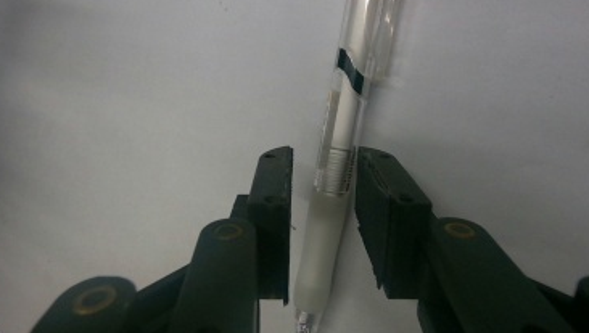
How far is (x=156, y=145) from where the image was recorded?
150 millimetres

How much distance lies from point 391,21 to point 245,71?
0.053m

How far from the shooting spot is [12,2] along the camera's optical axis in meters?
0.193

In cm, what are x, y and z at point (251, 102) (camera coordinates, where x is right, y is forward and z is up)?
(-1.5, 12.6, 2.3)

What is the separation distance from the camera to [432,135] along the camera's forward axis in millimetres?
99

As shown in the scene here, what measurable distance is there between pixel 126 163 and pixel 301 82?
95 mm

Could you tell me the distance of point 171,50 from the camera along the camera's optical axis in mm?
142

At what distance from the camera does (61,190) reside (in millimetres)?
186

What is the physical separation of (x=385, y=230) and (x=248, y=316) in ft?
0.109

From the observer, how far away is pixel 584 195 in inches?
3.31

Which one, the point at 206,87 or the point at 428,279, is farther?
the point at 206,87

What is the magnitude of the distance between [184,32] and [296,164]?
7.1 cm

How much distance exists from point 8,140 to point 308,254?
205mm

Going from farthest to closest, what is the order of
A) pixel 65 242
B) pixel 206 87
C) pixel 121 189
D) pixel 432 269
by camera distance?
pixel 65 242 → pixel 121 189 → pixel 206 87 → pixel 432 269

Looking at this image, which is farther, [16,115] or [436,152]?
[16,115]

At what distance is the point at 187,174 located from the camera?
0.470 feet

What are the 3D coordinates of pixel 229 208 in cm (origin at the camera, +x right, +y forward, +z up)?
(-2.5, 13.5, -1.6)

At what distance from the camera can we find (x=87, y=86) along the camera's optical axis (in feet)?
0.554

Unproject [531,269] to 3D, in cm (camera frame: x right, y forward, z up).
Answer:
(6.1, 9.0, -2.7)

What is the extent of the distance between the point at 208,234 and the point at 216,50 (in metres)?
0.085

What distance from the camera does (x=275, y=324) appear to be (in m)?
0.127

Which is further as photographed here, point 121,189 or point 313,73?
point 121,189

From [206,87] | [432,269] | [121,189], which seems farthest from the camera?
[121,189]
